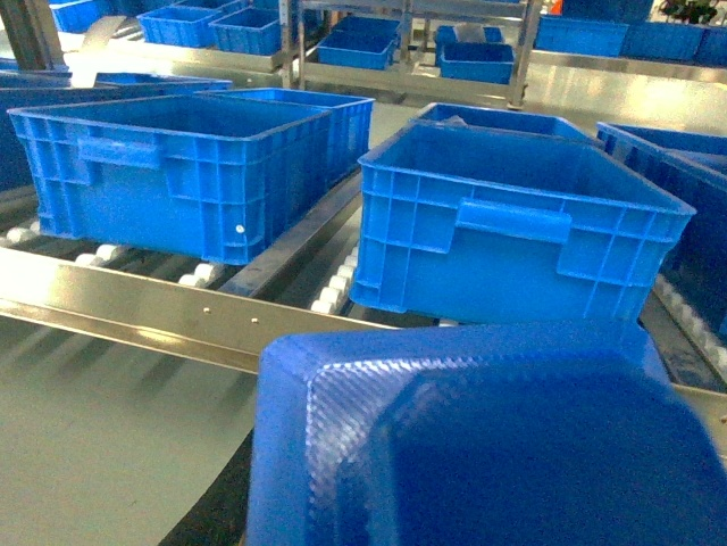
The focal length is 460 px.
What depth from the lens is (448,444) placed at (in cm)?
7.6

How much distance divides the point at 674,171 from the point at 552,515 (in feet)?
2.73

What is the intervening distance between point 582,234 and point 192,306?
0.42m

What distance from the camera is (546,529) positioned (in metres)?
0.07

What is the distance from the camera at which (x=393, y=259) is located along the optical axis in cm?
50.6

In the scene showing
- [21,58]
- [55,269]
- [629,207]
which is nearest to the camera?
[629,207]

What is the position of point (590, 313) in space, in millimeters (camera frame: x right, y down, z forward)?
(230, 30, 488)

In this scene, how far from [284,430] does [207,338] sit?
459 millimetres

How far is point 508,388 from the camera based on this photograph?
0.09m

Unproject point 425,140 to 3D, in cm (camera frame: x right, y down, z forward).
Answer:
(9.3, -26.2, 83.1)

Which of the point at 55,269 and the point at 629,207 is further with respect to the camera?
the point at 55,269

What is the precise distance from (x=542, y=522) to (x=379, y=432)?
1.19 inches

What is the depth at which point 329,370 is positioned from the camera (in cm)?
11.0

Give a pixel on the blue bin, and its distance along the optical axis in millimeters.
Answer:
(511, 228), 444 millimeters

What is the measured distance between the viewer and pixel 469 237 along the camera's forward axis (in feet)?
1.55

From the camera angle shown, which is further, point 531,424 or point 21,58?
point 21,58

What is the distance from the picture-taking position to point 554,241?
439 millimetres

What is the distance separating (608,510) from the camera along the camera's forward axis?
75mm
